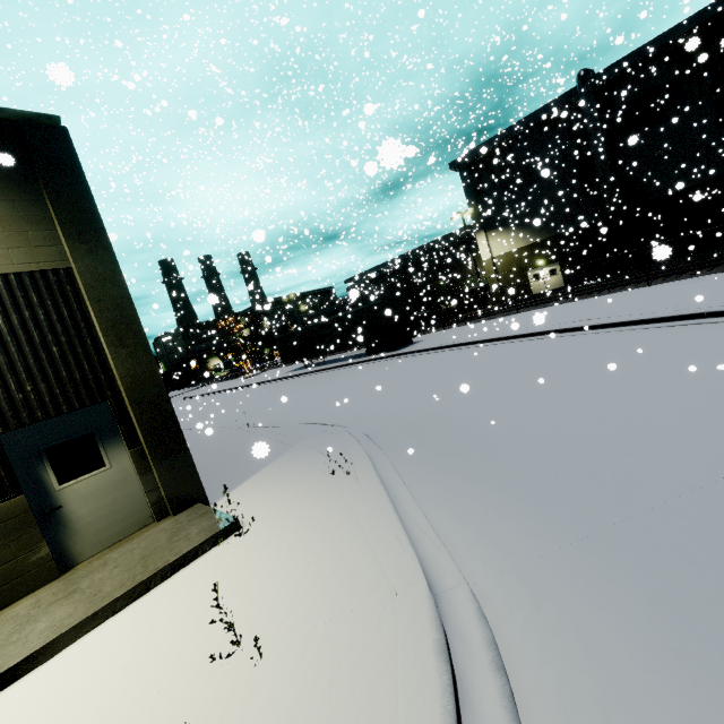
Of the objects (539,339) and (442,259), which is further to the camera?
(442,259)

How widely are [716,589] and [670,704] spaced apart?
116 cm

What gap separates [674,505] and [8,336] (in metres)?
9.62

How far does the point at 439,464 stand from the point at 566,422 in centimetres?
254

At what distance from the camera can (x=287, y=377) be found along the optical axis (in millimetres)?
31781

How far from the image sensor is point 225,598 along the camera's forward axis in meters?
4.39

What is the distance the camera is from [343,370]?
84.3 ft

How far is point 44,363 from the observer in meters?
6.14

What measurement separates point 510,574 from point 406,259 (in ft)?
187

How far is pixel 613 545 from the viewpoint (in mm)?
3754

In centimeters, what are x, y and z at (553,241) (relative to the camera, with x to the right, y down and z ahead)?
(1834, -1152, 3462)

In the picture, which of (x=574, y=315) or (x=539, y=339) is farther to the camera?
(x=574, y=315)

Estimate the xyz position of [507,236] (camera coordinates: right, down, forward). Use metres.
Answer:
(14.97, -12.87, 37.28)

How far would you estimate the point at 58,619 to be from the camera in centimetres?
473

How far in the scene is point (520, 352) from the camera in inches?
546

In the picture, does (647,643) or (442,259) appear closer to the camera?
(647,643)

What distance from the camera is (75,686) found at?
3758 mm

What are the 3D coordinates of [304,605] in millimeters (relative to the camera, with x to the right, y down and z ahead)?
(-611, 2606, 3869)

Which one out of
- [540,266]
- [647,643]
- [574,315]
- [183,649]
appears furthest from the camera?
[540,266]

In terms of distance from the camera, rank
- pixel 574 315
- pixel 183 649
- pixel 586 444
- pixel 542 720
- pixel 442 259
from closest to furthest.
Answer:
pixel 542 720
pixel 183 649
pixel 586 444
pixel 574 315
pixel 442 259

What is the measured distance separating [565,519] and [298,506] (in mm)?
4066

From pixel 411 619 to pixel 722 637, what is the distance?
229 centimetres

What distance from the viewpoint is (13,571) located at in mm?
5566
